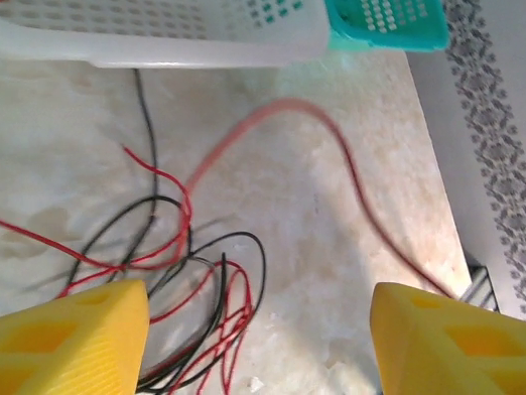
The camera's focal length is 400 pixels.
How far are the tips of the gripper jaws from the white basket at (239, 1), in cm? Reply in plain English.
Right now, the white basket at (239, 1) is 31.9 centimetres from the gripper tips.
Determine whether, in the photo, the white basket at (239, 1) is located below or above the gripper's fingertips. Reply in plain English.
In the photo, the white basket at (239, 1) is above the gripper's fingertips.
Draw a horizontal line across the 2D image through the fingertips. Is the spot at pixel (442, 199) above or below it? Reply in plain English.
In the 2D image, the spot at pixel (442, 199) is above the fingertips.
